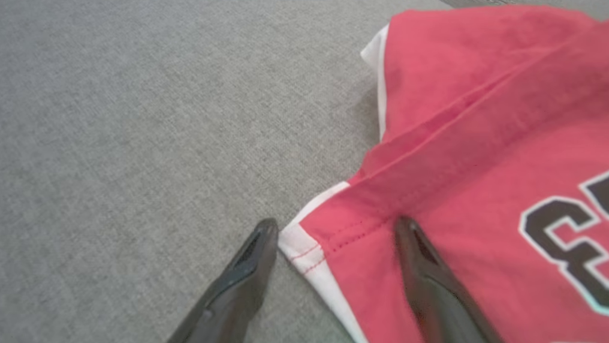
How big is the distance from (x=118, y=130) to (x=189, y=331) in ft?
0.333

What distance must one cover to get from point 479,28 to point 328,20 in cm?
10.1

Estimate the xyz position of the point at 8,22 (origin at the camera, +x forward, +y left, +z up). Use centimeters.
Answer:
(18.9, 17.4, 8.8)

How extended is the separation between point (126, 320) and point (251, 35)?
0.149 m

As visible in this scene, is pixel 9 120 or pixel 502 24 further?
pixel 9 120

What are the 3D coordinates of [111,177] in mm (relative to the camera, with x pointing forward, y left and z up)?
(119, 74, -2)

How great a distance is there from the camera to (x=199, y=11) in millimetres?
191

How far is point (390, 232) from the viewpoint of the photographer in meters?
0.098

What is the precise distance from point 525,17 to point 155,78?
0.159 m

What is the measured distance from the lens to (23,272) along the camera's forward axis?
0.100 m

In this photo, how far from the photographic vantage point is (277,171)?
119 mm

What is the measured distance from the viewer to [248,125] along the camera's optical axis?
0.134 meters

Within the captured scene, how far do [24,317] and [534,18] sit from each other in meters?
0.199

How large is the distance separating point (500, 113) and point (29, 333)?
16.1 centimetres

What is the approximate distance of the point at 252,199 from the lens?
112mm

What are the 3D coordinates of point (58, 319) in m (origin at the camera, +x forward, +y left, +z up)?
(0.090, 0.076, -0.045)

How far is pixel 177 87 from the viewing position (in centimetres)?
14.8

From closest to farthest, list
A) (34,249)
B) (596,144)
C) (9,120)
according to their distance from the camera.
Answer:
(596,144) → (34,249) → (9,120)

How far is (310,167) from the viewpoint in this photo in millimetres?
120

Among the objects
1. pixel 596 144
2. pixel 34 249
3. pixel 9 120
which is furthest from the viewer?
pixel 9 120

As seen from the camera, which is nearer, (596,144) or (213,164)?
(596,144)

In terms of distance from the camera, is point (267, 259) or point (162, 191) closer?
point (267, 259)

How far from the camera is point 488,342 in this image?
0.056m
